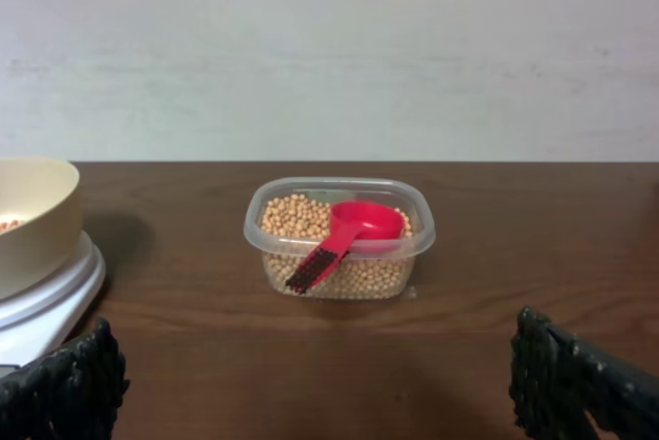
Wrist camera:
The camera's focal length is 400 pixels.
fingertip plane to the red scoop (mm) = 242
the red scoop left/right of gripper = right
